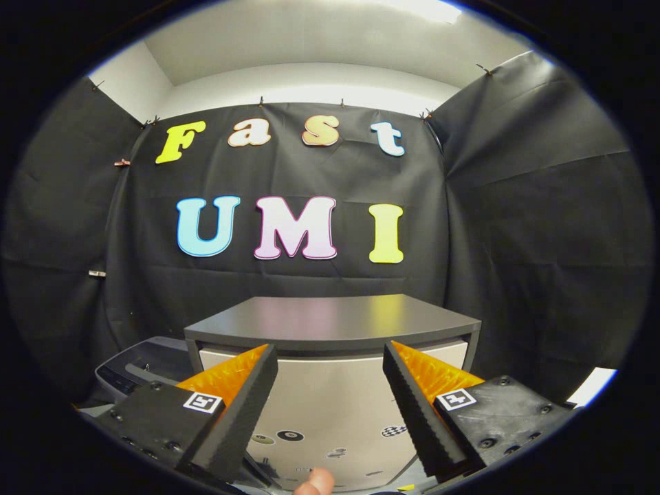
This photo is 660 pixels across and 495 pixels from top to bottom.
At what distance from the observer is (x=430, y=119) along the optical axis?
110.5cm

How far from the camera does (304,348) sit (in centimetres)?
22.3

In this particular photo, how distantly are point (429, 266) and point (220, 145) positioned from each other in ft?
4.144

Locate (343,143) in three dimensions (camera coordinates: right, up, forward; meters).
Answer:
(0.068, 0.622, 1.056)

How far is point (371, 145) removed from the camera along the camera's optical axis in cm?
107.2

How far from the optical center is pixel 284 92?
1065 millimetres

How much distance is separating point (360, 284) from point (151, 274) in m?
0.990

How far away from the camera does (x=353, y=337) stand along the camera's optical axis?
0.234 m

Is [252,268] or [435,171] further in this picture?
[435,171]

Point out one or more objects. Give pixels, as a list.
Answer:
- grey appliance (144, 368)

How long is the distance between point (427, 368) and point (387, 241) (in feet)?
3.050

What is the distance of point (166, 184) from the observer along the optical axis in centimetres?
89.1

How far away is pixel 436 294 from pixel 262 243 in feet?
2.762

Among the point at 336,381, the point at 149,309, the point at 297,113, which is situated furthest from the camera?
the point at 297,113

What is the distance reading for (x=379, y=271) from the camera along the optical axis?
97.6 centimetres

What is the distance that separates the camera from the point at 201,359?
0.698 ft

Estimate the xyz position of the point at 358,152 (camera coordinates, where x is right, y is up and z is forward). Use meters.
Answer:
(0.145, 0.558, 1.059)

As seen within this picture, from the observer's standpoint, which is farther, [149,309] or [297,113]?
[297,113]
